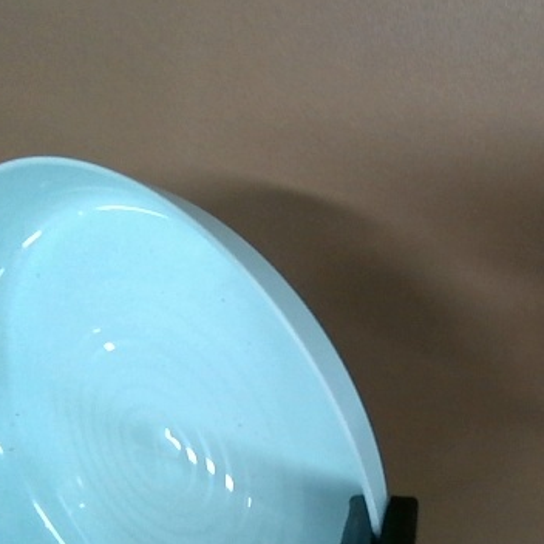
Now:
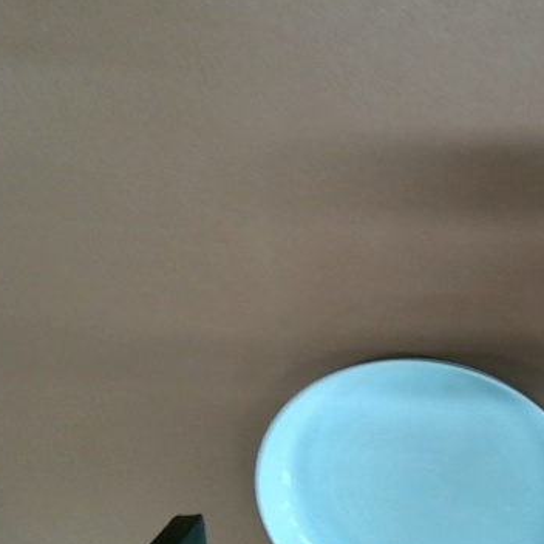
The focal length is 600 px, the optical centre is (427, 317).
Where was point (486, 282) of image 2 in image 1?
[452, 207]
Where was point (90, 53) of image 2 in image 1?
out of view
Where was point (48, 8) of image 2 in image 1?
out of view
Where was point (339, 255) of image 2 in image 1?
[280, 129]
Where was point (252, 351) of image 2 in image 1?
hidden
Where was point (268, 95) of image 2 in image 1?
out of view
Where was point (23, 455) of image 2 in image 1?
out of view
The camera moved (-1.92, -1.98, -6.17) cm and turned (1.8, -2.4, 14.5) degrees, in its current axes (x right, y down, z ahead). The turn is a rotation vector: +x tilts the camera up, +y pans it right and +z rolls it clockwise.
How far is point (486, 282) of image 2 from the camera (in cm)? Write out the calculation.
Same point in image 1: (452, 207)
Lens distortion: small
Corrected for the turn = (452, 207) rotated by (-1.8, 2.4, -14.5) degrees = (451, 220)
Disparity in y = 220 - 282 = -62 px
Pixels from centre = 220 - 317 = -97 px
Depth = (focal length * move down - pixels from centre * move ahead) / disparity = (600 * (-1.98) - (-97) * (-6.17)) / (-62) = (-1188 - 598.49) / (-62) = -1786.49 / (-62) = 28.8 cm
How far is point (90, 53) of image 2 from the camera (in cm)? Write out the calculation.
Same point in image 1: out of view, so can't triangulate
Depth by eye ~ 27.9 cm
